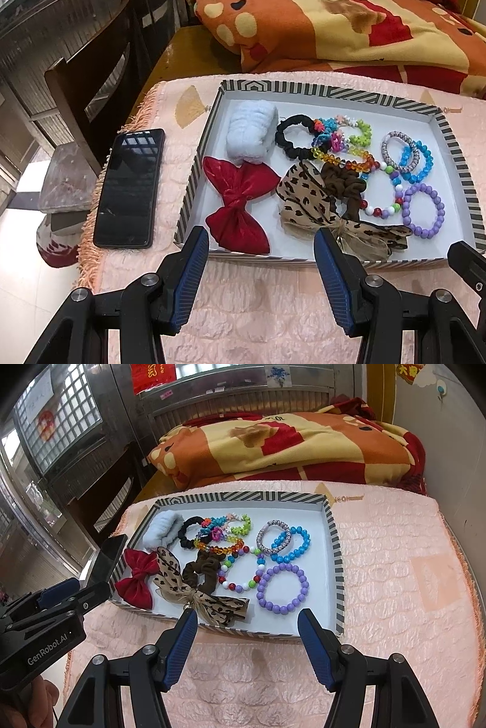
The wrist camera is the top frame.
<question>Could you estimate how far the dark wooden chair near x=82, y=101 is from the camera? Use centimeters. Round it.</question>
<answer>30 cm</answer>
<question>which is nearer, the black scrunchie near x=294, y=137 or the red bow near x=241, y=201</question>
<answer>the red bow</answer>
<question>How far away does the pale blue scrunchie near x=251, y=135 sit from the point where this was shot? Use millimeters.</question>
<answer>254 mm</answer>
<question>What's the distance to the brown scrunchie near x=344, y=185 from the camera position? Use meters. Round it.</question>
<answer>0.24 m</answer>
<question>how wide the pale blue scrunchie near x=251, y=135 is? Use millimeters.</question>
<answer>55 mm</answer>
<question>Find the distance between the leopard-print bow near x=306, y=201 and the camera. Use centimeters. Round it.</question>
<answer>21 cm</answer>
